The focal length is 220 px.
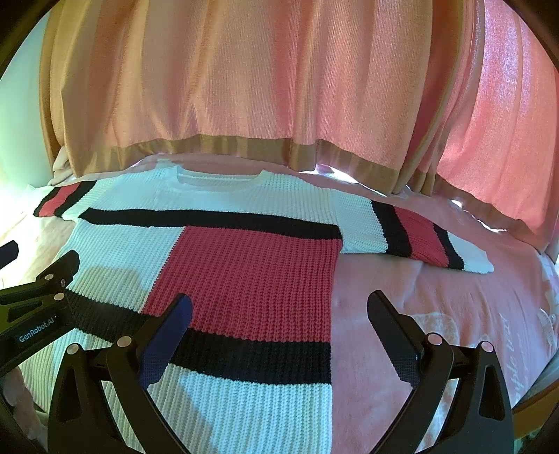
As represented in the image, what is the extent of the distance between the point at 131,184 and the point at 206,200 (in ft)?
0.68

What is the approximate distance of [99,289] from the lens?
0.20 meters

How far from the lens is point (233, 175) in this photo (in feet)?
1.54

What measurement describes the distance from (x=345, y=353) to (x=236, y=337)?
0.396 ft

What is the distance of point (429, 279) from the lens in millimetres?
302

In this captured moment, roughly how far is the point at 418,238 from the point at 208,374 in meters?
0.41

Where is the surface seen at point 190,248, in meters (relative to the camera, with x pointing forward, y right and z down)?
(0.286, -0.127, 0.019)

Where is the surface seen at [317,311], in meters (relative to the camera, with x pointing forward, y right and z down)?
(0.236, 0.043, 0.088)

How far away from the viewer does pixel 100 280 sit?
0.21 metres

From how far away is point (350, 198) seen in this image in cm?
43.4

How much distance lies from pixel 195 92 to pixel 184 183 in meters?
0.21

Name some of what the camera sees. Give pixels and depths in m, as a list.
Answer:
- pink bedspread (436, 314): 0.251 m

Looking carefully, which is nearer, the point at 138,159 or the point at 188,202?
the point at 188,202

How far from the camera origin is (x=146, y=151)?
46.2 centimetres

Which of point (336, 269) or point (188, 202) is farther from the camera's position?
point (188, 202)

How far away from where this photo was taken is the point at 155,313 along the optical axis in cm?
20.4

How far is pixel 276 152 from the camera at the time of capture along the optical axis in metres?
0.52

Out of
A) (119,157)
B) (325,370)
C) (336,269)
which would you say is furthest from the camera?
(119,157)
